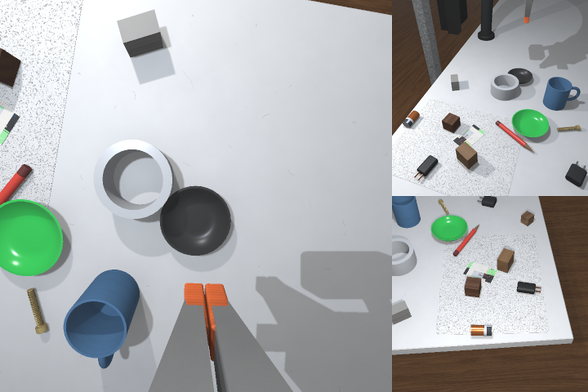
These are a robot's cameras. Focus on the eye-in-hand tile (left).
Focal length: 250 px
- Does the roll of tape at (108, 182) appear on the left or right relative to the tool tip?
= left
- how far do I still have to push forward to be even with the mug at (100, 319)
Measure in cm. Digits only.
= 21.1
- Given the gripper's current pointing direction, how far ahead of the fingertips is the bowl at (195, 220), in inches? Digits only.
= 8.9
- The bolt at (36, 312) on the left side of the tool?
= Yes.
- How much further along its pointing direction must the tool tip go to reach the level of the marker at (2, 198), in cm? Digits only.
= 21.5
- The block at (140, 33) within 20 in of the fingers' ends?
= Yes.
